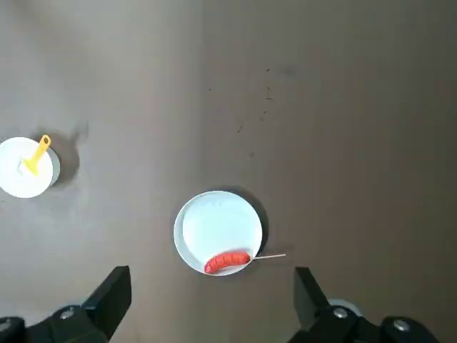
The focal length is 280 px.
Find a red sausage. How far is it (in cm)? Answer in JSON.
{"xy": [230, 259], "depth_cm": 56.9}
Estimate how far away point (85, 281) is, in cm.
60.7
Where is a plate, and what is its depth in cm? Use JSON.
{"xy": [216, 223], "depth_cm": 58.4}
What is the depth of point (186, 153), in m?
0.573
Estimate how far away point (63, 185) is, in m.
0.582
